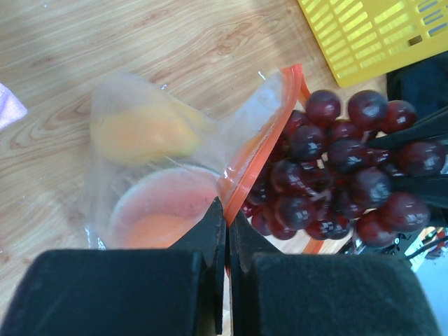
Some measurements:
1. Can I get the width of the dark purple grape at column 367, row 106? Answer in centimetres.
1.7 cm.
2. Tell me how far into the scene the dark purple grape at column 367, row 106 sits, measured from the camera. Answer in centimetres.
12.6 cm.
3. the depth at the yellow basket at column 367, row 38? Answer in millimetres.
371 mm.
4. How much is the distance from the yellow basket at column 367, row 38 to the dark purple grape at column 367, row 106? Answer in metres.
0.315 m.
